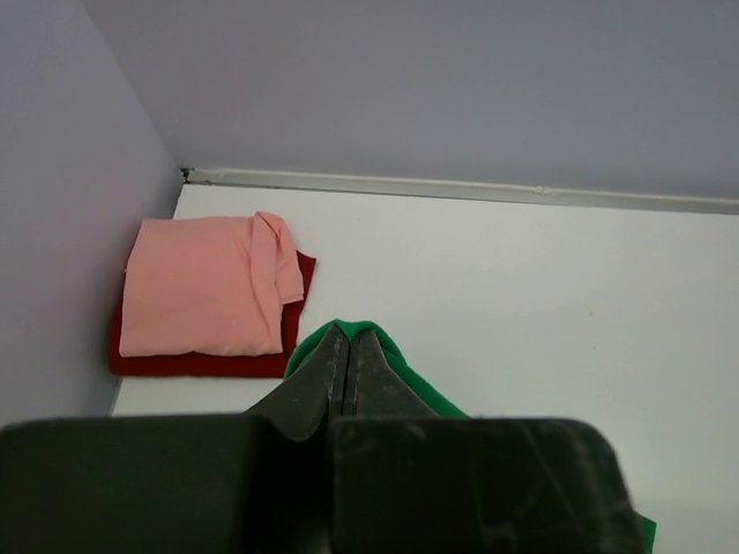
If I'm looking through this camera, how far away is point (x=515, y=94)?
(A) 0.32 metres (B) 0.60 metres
(B) 0.60 metres
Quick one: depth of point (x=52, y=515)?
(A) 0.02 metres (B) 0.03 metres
(B) 0.03 metres
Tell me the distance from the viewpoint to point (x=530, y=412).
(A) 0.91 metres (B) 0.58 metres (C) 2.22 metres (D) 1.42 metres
(B) 0.58 metres
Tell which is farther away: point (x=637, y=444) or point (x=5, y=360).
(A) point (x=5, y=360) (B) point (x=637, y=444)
(B) point (x=637, y=444)
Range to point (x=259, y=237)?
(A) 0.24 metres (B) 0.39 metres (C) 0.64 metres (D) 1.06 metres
(C) 0.64 metres
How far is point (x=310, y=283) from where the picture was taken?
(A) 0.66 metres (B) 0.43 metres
(A) 0.66 metres
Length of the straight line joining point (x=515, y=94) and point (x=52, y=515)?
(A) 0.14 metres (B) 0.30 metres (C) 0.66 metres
(C) 0.66 metres
